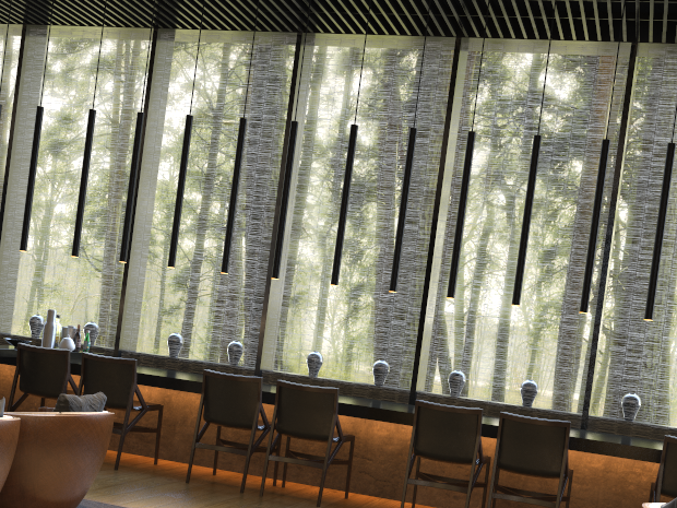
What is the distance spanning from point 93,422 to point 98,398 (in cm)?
24

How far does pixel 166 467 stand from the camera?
294 inches

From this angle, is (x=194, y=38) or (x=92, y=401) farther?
(x=194, y=38)

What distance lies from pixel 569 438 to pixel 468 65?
3.69 m

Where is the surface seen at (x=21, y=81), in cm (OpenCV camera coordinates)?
(-323, -174, 1014)

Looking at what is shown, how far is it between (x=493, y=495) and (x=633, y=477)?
1194 mm

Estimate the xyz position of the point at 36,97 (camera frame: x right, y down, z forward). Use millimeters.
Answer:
(-3157, -1614, 10388)

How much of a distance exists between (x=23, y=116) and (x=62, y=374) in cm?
378

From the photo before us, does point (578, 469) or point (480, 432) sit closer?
point (480, 432)

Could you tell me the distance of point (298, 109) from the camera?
9218 mm

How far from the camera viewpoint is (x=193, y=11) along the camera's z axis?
9.12 m

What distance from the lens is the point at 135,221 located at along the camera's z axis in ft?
31.4

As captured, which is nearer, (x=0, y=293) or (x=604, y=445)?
(x=604, y=445)

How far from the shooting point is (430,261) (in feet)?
28.2

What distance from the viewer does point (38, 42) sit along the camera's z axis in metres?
10.4

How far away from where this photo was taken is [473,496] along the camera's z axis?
7033mm

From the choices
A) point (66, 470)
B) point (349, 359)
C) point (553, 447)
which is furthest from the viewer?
point (349, 359)

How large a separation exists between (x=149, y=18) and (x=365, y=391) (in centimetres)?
405

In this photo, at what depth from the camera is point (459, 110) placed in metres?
8.74

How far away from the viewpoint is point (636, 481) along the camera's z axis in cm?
671

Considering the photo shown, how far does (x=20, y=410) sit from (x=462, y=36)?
504cm

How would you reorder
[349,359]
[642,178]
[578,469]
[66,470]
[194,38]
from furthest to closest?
1. [349,359]
2. [194,38]
3. [642,178]
4. [578,469]
5. [66,470]

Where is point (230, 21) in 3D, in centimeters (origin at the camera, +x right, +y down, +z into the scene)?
(-98, -211, 916)
